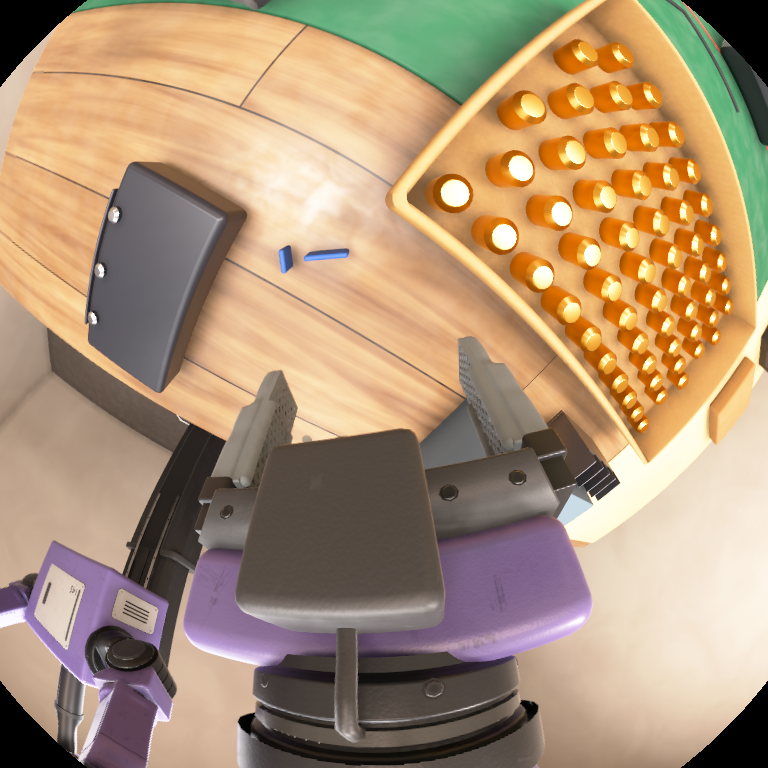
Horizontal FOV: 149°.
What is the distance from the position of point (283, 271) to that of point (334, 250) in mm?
49

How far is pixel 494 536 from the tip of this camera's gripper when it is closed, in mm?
115

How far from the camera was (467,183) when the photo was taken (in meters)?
0.175

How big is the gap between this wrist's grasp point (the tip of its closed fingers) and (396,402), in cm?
20.0

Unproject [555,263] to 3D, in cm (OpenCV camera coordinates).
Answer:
(17.3, -12.2, 24.3)

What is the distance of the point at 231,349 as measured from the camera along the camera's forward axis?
30.1 cm

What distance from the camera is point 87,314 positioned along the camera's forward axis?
19.8cm

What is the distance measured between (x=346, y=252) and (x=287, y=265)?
54 mm

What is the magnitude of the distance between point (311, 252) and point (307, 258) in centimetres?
1.8

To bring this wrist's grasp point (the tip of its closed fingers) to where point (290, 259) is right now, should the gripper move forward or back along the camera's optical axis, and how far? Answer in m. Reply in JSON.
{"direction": "forward", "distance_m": 0.084}

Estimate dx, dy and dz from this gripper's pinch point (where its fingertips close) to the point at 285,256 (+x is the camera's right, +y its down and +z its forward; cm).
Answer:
(-7.9, -10.5, 6.8)

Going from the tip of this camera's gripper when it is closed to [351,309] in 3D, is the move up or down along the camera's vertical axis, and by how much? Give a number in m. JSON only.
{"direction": "up", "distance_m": 0.069}

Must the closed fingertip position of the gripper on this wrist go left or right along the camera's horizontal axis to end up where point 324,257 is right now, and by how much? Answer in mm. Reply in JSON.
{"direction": "left", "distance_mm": 44}

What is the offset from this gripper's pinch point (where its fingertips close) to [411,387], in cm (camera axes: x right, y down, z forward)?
(3.9, 0.9, 18.5)

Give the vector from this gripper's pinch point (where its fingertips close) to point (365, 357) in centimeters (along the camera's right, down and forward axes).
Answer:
(-1.4, -2.4, 15.9)

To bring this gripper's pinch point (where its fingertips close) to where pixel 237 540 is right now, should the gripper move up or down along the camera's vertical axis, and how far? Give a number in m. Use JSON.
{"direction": "down", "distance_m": 0.045}

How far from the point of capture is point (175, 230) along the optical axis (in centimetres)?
17.3

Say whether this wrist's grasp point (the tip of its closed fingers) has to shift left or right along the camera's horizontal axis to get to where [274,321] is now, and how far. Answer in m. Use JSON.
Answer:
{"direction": "left", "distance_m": 0.108}

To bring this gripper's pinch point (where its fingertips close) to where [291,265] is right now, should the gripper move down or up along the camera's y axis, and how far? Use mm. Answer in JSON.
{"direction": "up", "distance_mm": 105}

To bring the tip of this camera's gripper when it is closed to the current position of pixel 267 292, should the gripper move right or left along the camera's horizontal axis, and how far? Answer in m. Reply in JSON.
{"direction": "left", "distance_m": 0.110}
